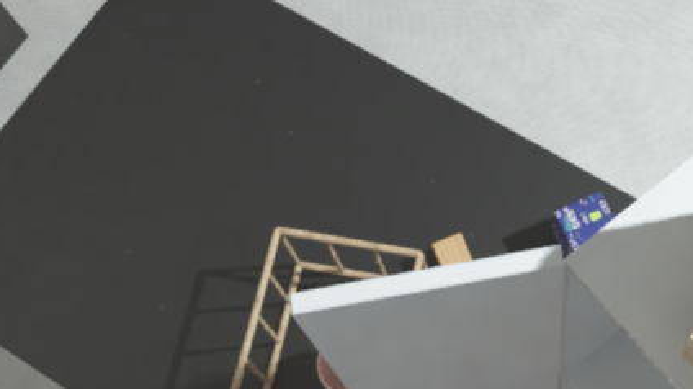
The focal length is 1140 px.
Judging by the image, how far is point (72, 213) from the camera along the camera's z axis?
1.473 metres

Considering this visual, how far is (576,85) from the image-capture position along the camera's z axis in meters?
2.293

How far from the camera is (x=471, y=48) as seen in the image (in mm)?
2363

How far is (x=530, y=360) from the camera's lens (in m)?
0.924

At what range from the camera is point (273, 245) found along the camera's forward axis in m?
1.272
